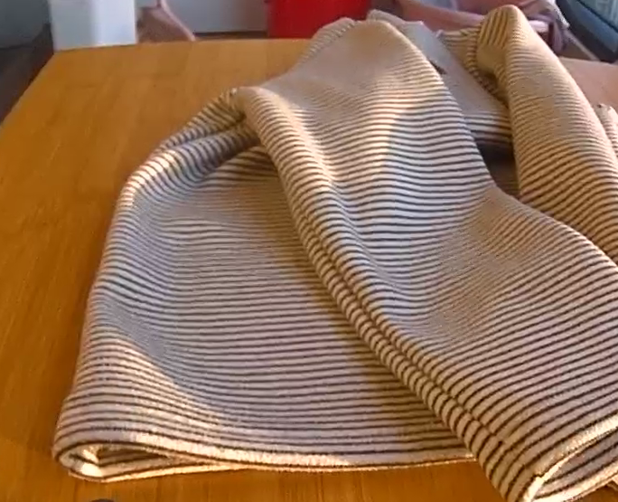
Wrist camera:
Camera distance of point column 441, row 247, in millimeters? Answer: 198
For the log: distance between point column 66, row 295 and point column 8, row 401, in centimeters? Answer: 5.7
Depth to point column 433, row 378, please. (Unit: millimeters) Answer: 165
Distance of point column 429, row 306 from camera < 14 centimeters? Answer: nope
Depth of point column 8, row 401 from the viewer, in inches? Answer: 8.2
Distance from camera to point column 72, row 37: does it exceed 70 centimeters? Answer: yep
